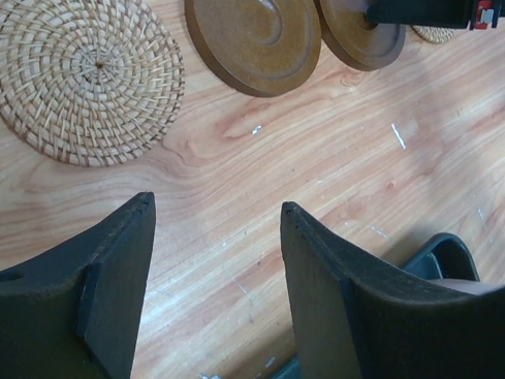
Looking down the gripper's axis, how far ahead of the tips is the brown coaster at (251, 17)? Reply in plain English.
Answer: 170 millimetres more.
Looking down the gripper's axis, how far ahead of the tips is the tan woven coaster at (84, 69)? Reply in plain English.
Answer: 91 millimetres more.
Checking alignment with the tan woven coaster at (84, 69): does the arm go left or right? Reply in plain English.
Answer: It's left for the tan woven coaster at (84, 69).
